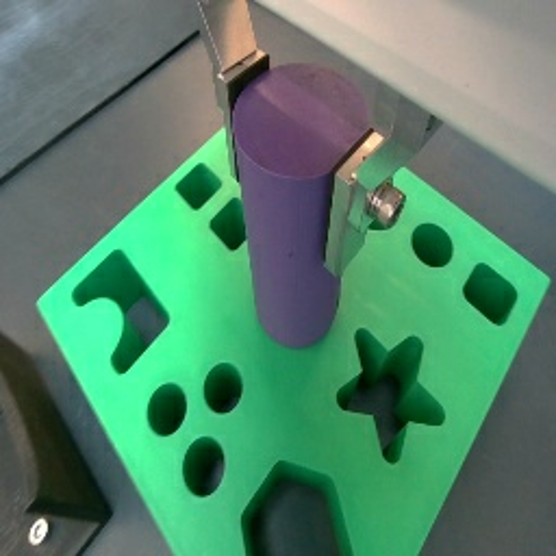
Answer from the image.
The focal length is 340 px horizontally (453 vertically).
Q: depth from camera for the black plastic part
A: About 0.164 meters.
